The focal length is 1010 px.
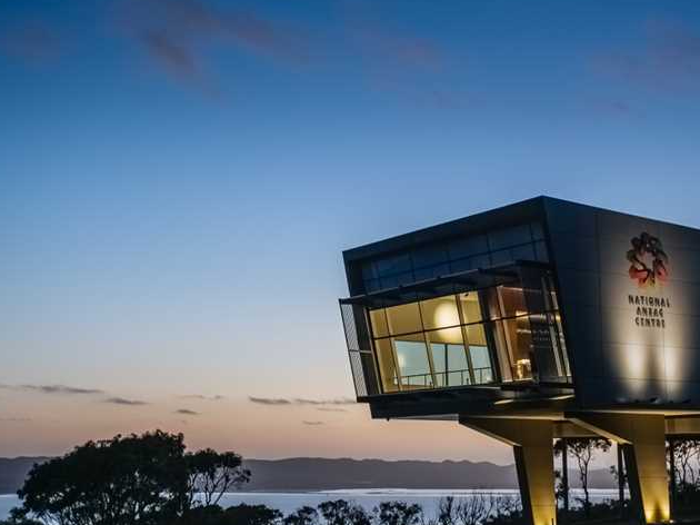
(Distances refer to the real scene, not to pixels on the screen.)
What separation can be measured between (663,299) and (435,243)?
9753 millimetres

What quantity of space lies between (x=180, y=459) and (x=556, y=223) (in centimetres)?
3100

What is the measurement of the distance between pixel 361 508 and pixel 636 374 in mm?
30268

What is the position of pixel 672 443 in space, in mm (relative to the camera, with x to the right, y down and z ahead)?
(23637, 13217, 73997)

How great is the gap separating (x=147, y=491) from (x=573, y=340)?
29.2 meters

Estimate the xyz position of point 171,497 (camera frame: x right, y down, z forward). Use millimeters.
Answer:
(-10203, 13446, 58284)

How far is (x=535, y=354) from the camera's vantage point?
125 feet

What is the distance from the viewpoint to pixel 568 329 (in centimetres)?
3779

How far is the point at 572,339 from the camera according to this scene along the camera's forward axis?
3779cm

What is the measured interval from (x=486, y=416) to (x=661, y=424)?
7594 mm

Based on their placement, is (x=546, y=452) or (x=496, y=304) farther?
(x=546, y=452)

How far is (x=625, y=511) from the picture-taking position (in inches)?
2567

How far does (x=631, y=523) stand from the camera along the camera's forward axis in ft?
156

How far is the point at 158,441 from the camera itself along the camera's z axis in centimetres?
5925

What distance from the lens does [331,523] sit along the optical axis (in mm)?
62990

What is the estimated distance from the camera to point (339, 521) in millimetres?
62069

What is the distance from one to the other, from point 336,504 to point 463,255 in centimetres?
3062

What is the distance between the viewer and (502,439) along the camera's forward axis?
4591 cm

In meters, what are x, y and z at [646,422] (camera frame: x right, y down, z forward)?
(12.69, 6.83, 43.31)
